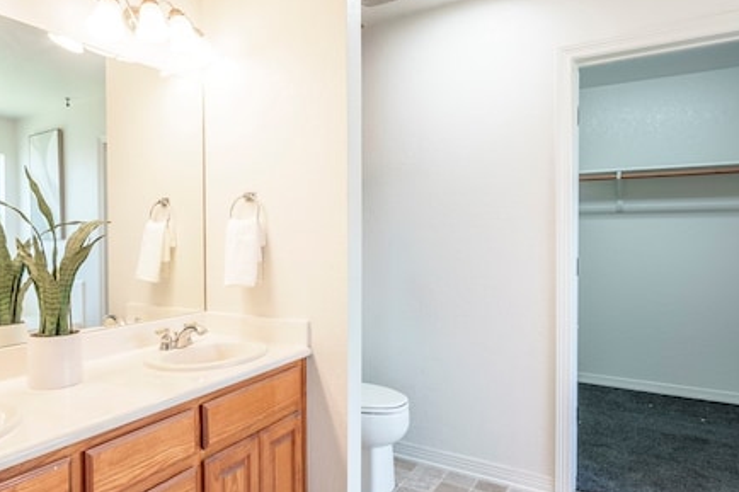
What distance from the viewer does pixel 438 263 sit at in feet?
8.48

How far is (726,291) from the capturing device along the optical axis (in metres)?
3.69

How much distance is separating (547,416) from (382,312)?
92 centimetres

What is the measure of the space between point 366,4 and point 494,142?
931 mm

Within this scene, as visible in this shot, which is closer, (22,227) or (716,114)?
(22,227)

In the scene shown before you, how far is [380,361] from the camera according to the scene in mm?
2739

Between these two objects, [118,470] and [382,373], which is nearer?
[118,470]

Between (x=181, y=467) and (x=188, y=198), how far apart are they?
3.72 feet

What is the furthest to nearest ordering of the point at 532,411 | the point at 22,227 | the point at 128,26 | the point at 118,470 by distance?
the point at 532,411, the point at 128,26, the point at 22,227, the point at 118,470

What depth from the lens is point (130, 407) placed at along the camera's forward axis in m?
1.16

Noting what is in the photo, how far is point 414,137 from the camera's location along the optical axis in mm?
2624

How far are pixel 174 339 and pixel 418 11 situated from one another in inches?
79.9

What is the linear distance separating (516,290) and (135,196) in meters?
1.78

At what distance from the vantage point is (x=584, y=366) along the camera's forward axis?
4.14m

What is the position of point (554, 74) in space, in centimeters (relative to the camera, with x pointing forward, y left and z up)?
(234, -82, 78)

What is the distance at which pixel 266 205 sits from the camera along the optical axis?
193 centimetres

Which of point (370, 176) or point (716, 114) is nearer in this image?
point (370, 176)

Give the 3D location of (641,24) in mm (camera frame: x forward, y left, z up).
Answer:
(2218, -1127, 938)

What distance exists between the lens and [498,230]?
246cm

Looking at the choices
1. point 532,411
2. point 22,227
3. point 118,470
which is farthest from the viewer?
point 532,411

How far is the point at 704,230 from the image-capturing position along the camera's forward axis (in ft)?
12.3

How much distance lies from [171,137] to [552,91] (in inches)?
68.1

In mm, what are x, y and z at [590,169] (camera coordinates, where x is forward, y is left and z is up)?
(4019, -1673, 596)
